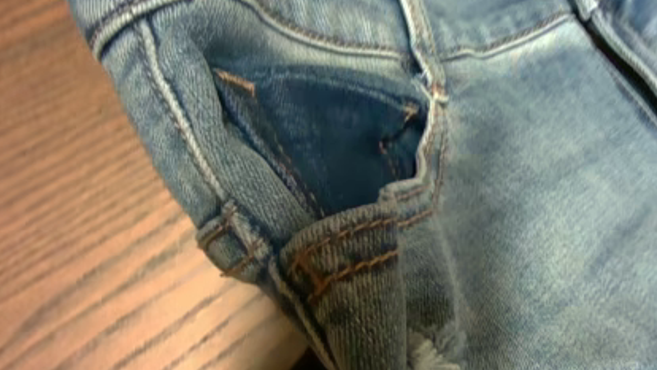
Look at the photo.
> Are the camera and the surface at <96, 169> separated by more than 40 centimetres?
No.
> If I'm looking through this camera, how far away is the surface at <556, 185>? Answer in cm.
20.6 centimetres.
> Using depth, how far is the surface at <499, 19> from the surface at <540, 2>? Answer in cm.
2.3 centimetres.
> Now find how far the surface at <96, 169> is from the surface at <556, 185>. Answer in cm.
17.8 centimetres.
